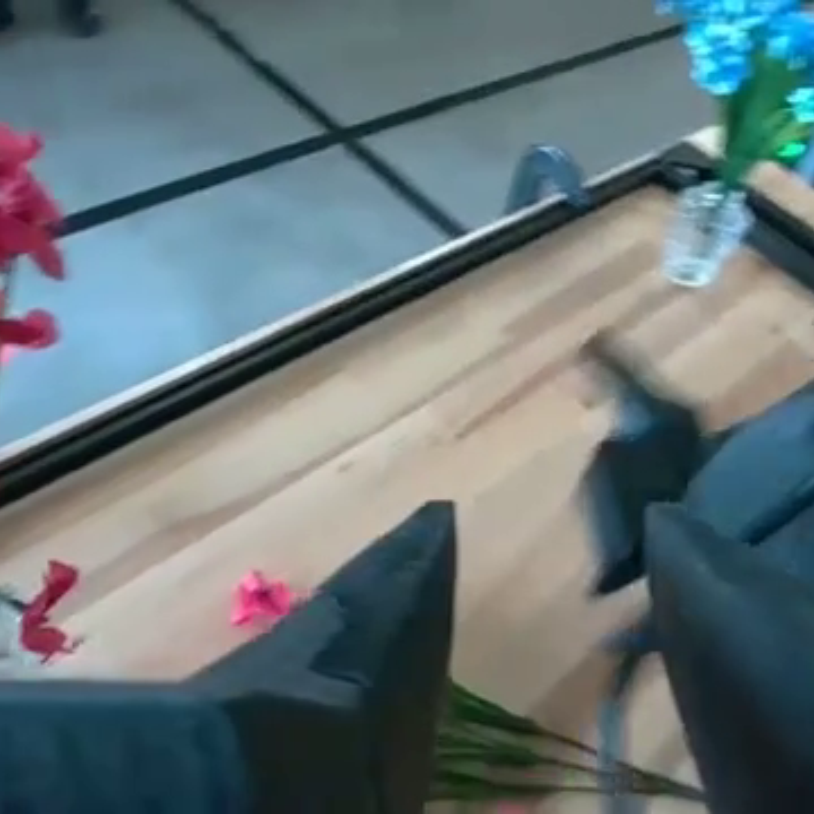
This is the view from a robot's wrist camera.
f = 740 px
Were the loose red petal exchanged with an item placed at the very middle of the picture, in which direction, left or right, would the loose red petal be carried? right
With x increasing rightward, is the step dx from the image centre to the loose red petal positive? no
